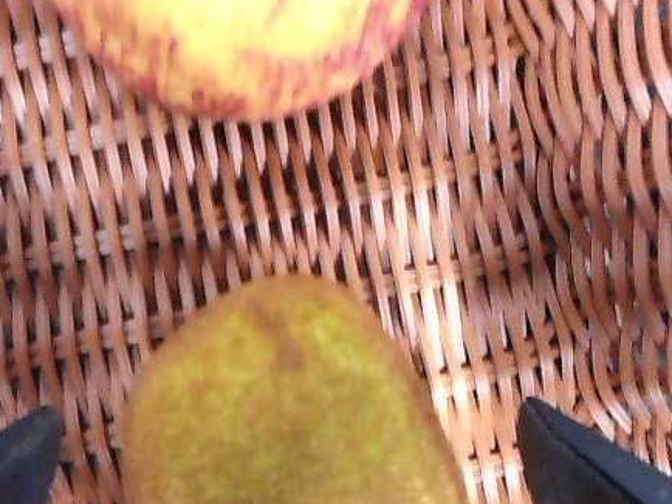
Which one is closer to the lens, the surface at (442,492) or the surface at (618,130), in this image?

the surface at (442,492)

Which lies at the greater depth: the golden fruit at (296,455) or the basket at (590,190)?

the basket

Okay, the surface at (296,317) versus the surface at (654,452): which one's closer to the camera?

the surface at (296,317)

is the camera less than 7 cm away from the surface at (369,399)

no

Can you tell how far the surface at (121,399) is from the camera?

15.4 cm

